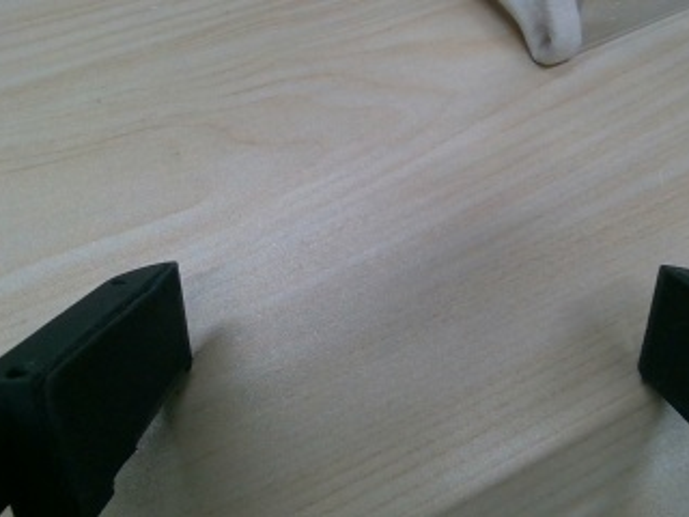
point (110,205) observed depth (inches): 5
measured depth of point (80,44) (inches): 6
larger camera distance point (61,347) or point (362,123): point (362,123)
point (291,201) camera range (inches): 5
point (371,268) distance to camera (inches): 4
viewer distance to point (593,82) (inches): 5
